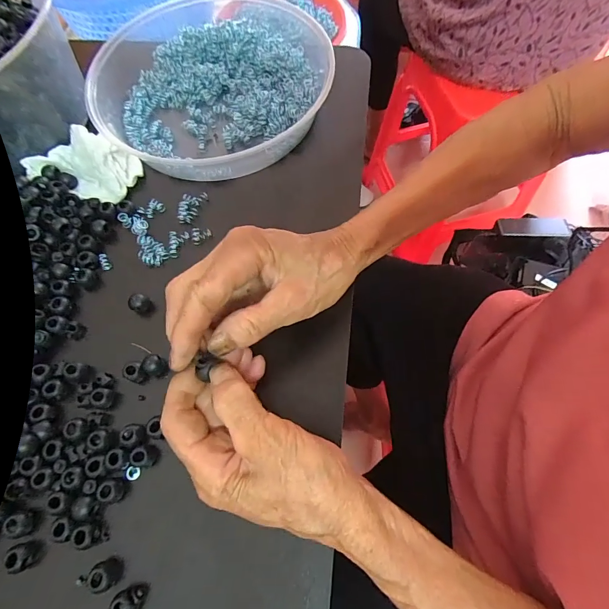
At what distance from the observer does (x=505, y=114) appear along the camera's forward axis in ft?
0.912

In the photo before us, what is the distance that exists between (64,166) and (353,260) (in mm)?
289

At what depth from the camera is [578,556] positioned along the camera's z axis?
0.658 ft

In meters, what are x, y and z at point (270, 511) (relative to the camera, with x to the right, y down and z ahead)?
(-0.017, 0.105, 0.186)

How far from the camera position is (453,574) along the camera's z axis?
21.1cm

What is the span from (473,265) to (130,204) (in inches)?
26.62

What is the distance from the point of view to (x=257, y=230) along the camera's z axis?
0.738 ft

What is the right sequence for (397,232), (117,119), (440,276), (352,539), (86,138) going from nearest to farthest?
(352,539) < (397,232) < (86,138) < (117,119) < (440,276)

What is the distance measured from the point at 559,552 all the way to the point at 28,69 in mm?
514

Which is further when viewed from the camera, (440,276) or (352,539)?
(440,276)

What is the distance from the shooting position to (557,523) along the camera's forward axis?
0.724 ft

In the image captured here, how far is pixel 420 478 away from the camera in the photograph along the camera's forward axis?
18.47 inches

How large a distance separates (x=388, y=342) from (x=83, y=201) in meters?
0.410

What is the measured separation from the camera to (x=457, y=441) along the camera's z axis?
35.6 centimetres

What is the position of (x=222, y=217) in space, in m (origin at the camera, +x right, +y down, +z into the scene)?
(-0.075, -0.080, 0.339)

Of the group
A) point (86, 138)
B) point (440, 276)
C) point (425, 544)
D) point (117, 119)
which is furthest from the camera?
point (440, 276)

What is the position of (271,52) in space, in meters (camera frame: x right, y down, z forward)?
(-0.034, -0.259, 0.378)

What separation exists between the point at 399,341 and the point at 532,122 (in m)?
0.322

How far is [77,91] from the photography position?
1.205 feet

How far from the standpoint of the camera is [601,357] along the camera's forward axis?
0.205 m

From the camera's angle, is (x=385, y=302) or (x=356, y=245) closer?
(x=356, y=245)

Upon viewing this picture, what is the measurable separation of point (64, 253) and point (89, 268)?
0.023 meters
